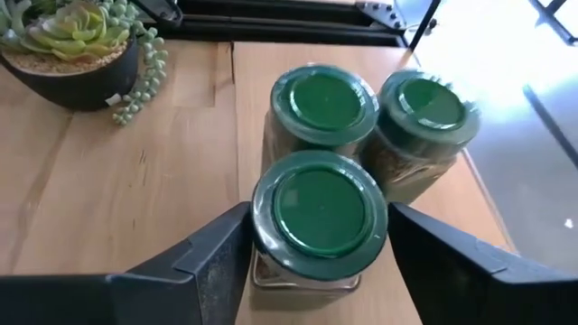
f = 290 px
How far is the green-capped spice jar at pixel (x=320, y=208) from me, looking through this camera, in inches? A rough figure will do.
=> 4 inches
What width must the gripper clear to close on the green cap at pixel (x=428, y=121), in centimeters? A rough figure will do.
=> 4 centimeters
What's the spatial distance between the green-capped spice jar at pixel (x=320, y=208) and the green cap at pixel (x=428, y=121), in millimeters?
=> 63 millimeters
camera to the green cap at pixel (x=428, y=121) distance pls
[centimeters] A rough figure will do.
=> 12 centimeters
